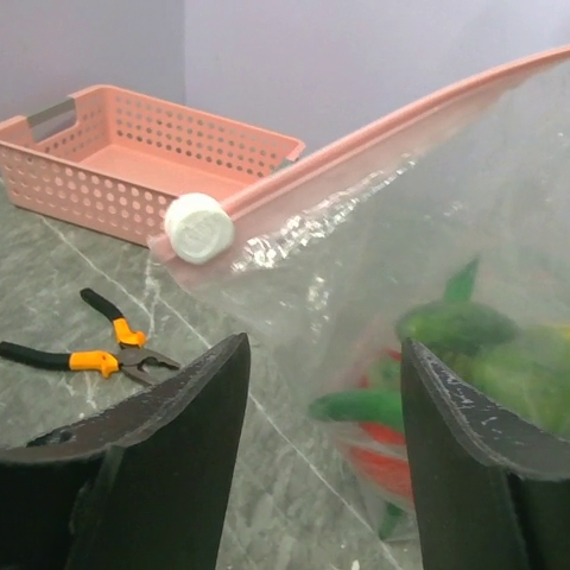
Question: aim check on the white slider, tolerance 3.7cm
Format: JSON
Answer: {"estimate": false}

